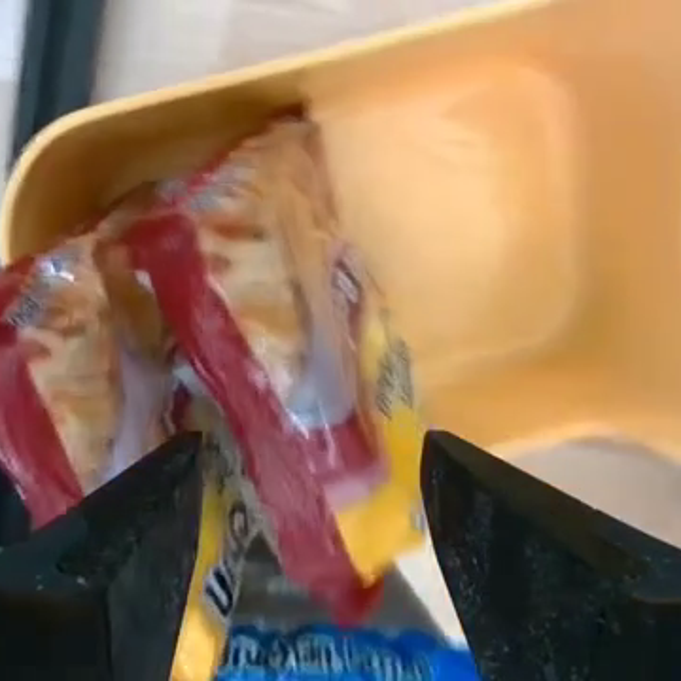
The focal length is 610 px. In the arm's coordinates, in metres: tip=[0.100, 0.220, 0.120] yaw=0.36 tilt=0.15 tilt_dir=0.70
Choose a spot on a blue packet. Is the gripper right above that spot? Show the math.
Blue packet: pixel (343, 651)
Where the gripper would land: (300, 433)
Gap right in the image ~ 0.025 m
Gap up in the image ~ -0.098 m
Image right, in the arm's axes = (cos(yaw), sin(yaw)) = (cos(0.36), sin(0.36)) = (0.936, 0.352)
Image up, in the arm's axes = (-sin(yaw), cos(yaw)) = (-0.352, 0.936)
Move = gap right * image right + gap up * image up = 0.025 * (0.936, 0.352) + (-0.098) * (-0.352, 0.936) = (0.058, -0.083) m
Goal = tip + move = (0.100, 0.220) + (0.058, -0.083) = (0.158, 0.137) m
Distance to move = sqrt(0.058**2 + (-0.083)**2) = 0.101 m
Lined up (within 0.02 m)? 0.101 >= 0.02, so no
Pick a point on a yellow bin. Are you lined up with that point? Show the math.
Yellow bin: pixel (551, 209)
Where the gripper would land: (300, 433)
Gap right in the image ~ 0.129 m
Gap up in the image ~ 0.031 m
Image right, in the arm's axes = (cos(yaw), sin(yaw)) = (cos(0.36), sin(0.36)) = (0.936, 0.352)
Image up, in the arm's axes = (-sin(yaw), cos(yaw)) = (-0.352, 0.936)
Move = gap right * image right + gap up * image up = 0.129 * (0.936, 0.352) + 0.031 * (-0.352, 0.936) = (0.110, 0.074) m
Goal = tip + move = (0.100, 0.220) + (0.110, 0.074) = (0.210, 0.294) m
Distance to move = sqrt(0.110**2 + 0.074**2) = 0.133 m
Lined up (within 0.02 m)? 0.133 >= 0.02, so no
